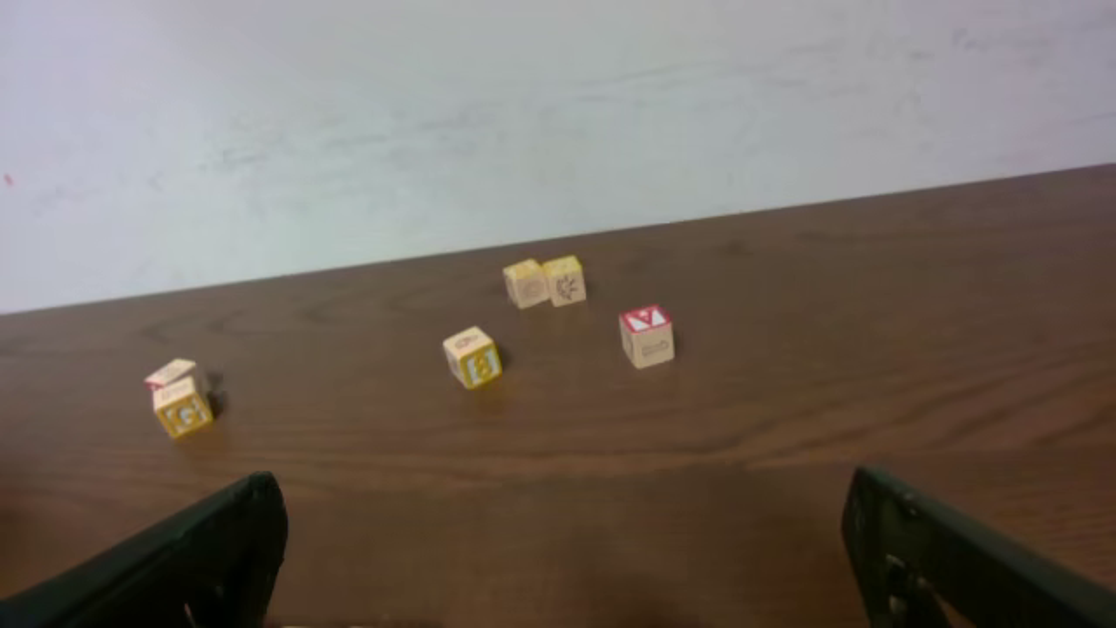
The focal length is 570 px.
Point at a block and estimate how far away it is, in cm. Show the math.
Location: (471, 348)
Edges: (460, 332), (485, 382)
Apparent size = sqrt((485 - 460)**2 + (382 - 332)**2) = 56 px
Actual size ~ 4.1 cm
Depth = focal length * actual size / apparent size = 570 * 4.1 / 56 = 41.7 cm
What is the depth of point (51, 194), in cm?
63.9
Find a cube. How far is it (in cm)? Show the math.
Location: (564, 269)
Edges: (559, 258), (570, 302)
Apparent size = sqrt((570 - 559)**2 + (302 - 258)**2) = 45 px
Actual size ~ 3.8 cm
Depth = focal length * actual size / apparent size = 570 * 3.8 / 45 = 48.1 cm
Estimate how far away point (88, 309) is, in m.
0.700
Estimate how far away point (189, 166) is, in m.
0.605
